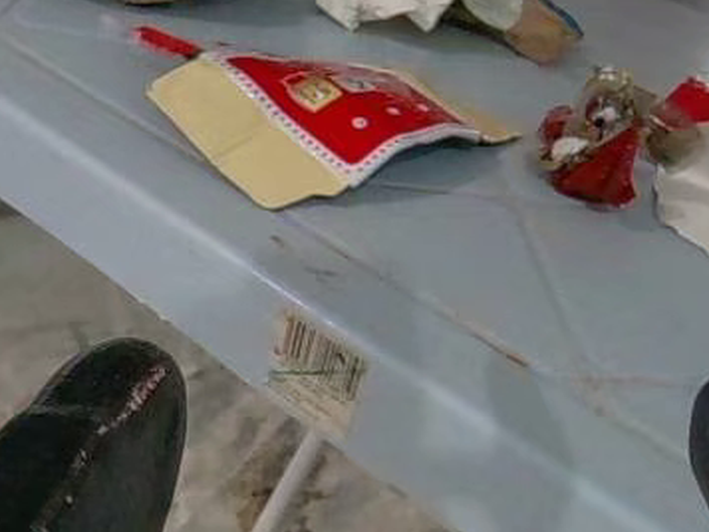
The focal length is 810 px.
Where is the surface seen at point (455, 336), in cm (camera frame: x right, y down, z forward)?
(3.0, 2.1, 24.1)

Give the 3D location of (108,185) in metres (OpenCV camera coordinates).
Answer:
(-0.081, -0.026, 0.274)

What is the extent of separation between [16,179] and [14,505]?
26.0 cm

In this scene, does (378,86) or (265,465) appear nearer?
(378,86)

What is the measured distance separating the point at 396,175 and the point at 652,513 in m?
0.169

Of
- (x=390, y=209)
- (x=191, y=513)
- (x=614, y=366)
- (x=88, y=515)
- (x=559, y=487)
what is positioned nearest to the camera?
(x=88, y=515)

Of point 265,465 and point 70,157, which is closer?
point 70,157

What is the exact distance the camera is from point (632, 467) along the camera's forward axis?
20.8 centimetres

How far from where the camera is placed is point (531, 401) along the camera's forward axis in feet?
0.729

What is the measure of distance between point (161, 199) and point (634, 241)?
0.606 ft

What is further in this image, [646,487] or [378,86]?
[378,86]

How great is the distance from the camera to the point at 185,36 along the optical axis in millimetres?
400

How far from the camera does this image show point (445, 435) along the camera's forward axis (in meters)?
0.218

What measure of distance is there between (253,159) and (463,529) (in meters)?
0.146

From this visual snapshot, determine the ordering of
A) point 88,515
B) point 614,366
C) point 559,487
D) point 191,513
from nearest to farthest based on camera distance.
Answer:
point 88,515, point 559,487, point 614,366, point 191,513

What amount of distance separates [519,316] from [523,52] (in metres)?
0.304

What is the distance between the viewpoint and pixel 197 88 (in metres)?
0.302

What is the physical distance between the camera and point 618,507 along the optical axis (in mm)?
195

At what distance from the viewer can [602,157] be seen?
0.331 m

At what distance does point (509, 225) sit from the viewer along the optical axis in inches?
12.19

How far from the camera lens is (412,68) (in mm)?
443

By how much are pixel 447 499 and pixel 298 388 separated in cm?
5.8

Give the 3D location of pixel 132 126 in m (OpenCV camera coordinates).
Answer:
(-0.082, -0.051, 0.304)
